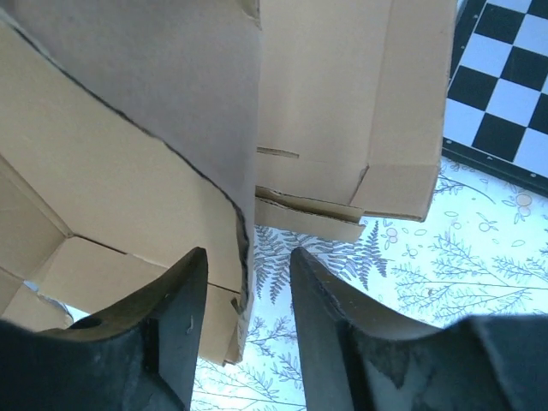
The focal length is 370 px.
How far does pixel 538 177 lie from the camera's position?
317 mm

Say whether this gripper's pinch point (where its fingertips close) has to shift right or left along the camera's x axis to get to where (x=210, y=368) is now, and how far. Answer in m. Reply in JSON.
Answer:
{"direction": "left", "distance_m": 0.044}

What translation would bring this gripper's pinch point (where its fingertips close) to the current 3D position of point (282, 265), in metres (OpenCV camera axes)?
(0.018, 0.032, 0.179)

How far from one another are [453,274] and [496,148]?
0.369 ft

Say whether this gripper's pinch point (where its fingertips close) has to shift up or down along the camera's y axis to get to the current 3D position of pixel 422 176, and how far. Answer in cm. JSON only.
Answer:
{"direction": "up", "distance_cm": 4.2}

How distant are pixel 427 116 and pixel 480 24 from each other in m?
0.12

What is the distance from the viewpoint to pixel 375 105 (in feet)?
1.15

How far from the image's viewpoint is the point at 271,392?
11.97 inches

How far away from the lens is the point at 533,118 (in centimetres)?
32.8

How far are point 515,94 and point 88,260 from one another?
400 mm

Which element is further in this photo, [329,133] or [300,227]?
[329,133]

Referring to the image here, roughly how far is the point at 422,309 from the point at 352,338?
0.28m

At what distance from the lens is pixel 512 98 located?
333mm

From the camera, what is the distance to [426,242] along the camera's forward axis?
328mm

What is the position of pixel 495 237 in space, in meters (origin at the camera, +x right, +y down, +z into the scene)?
(0.189, 0.028, 0.327)

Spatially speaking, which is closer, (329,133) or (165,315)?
(165,315)

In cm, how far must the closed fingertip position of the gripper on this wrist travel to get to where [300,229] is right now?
17.4

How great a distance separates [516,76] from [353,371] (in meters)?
0.37

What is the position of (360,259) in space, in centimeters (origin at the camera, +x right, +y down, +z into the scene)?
(7.5, 4.7, 32.6)

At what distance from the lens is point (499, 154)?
12.70 inches

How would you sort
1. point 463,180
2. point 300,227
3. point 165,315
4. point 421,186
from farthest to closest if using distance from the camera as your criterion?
point 463,180, point 300,227, point 421,186, point 165,315

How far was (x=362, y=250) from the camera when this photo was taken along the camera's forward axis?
1.076 ft

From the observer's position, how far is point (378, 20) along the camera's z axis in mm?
368

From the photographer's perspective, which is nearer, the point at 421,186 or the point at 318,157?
the point at 421,186

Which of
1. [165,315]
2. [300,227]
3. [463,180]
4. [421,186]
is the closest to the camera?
[165,315]

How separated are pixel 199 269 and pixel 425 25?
33.0 cm

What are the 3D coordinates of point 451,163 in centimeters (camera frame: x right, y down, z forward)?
(15.9, -3.7, 34.2)
